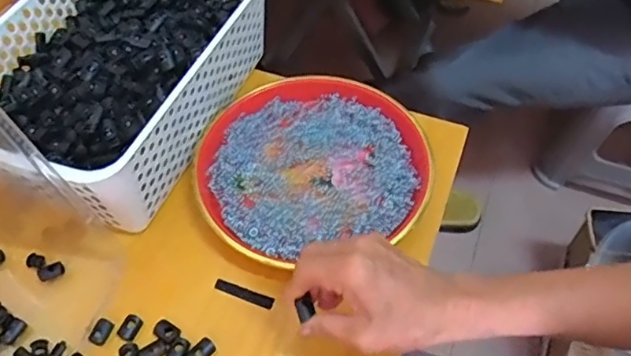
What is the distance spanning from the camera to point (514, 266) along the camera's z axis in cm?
104.5

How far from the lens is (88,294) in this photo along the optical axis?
0.463 metres

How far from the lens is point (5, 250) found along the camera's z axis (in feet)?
1.607

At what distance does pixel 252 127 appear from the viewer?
0.558m

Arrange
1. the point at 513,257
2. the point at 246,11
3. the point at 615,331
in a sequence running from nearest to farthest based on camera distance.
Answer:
the point at 615,331, the point at 246,11, the point at 513,257

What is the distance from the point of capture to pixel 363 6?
1.295m

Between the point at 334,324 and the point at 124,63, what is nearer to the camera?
the point at 334,324

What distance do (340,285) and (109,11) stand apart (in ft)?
1.310

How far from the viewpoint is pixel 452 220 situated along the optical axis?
1.018 metres

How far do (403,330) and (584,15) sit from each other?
28.01 inches

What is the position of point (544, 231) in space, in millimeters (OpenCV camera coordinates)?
(453, 105, 1070)

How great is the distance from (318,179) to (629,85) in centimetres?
56.3

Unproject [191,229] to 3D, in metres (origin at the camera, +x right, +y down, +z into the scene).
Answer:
(-0.116, 0.048, 0.506)

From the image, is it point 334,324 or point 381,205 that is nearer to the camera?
point 334,324

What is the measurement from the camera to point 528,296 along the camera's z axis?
0.351 metres

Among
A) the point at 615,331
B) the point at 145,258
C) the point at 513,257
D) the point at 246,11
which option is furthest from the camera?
the point at 513,257

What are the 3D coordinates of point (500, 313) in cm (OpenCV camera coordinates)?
(11.9, 8.7, 34.9)

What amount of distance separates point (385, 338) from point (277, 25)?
3.065 feet

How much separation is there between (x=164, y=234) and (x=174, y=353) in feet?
0.375

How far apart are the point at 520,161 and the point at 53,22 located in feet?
2.910

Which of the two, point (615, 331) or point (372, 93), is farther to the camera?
point (372, 93)

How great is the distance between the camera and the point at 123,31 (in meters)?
0.523

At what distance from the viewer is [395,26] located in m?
1.324
